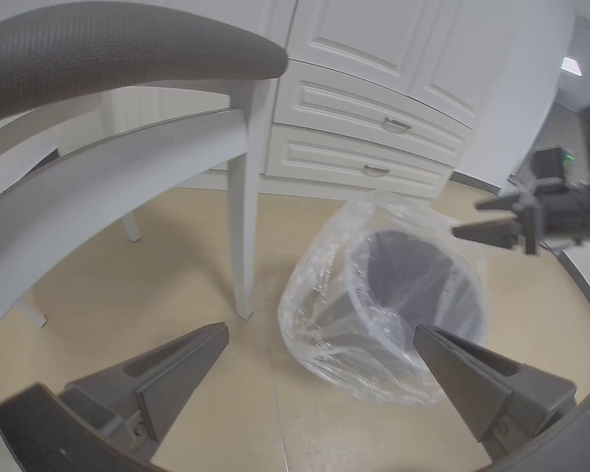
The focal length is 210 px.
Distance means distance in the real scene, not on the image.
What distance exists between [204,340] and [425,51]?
81.0cm

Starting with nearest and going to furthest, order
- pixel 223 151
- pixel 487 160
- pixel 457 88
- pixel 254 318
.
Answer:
pixel 223 151 → pixel 254 318 → pixel 457 88 → pixel 487 160

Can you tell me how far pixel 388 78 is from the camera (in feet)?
1.561

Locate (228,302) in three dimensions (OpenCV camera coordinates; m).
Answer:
(-0.145, 0.143, 0.432)

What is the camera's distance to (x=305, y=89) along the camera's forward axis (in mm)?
492

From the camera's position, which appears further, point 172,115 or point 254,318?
point 172,115

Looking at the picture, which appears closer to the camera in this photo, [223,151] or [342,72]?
[223,151]

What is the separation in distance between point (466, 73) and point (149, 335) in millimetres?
1160

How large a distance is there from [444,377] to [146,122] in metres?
0.775

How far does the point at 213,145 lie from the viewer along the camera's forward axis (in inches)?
5.41

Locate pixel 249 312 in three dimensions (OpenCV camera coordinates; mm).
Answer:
(-93, 153, 400)

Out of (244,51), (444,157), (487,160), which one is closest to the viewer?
(244,51)

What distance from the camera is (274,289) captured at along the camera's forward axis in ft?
1.565

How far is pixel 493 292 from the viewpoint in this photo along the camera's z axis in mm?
567

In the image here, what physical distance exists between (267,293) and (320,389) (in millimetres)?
231

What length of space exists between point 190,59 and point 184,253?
1.670 ft

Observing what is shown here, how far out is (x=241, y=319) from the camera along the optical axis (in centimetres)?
40.9

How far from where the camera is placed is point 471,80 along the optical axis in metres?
0.453

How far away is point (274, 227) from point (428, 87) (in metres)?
0.687

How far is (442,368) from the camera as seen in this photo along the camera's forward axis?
63mm

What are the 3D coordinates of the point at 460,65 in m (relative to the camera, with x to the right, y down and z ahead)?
(0.544, -0.578, 0.421)

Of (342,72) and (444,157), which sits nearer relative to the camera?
(342,72)

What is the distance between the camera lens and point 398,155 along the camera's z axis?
66.9cm
